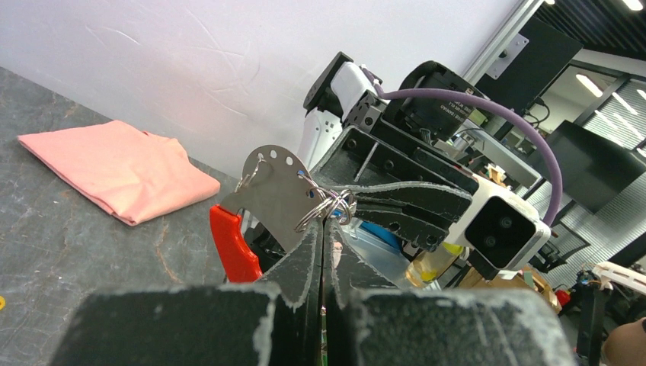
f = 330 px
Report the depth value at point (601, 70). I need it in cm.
421.6 centimetres

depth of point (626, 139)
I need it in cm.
368.0 centimetres

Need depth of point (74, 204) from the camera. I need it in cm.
48.4 centimetres

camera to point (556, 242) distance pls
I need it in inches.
138.2 inches

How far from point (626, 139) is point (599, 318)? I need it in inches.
161.6 inches

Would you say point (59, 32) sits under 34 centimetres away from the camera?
nope

